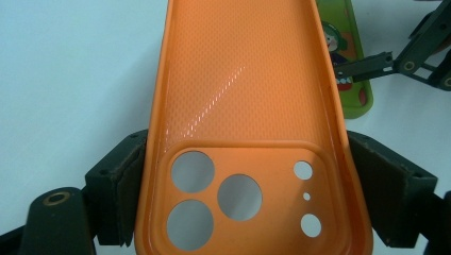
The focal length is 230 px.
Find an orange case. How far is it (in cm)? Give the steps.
Location: (246, 108)
Edge pixels: (150, 126), (344, 126)
Apparent span = 344 - 150 = 194 px
Real span: about 7.6 cm
Depth = focal length * real span / apparent span = 230 * 7.6 / 194 = 9.0 cm
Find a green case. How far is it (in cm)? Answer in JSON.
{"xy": [335, 10], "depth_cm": 22.7}
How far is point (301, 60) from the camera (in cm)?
12.1
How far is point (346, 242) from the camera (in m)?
0.080
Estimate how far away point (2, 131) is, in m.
0.176
